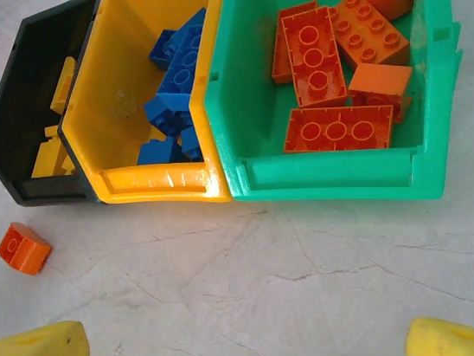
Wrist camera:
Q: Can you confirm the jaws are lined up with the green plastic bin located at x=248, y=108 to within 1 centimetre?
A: Nope
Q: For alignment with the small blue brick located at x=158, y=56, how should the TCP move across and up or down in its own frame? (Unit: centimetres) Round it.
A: Left by 7 centimetres and up by 6 centimetres
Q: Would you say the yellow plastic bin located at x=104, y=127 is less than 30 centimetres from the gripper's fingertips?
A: Yep
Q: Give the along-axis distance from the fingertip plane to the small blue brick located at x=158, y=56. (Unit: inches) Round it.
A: 10 inches
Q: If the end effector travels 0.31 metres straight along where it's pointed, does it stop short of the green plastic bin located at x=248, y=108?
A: Nope
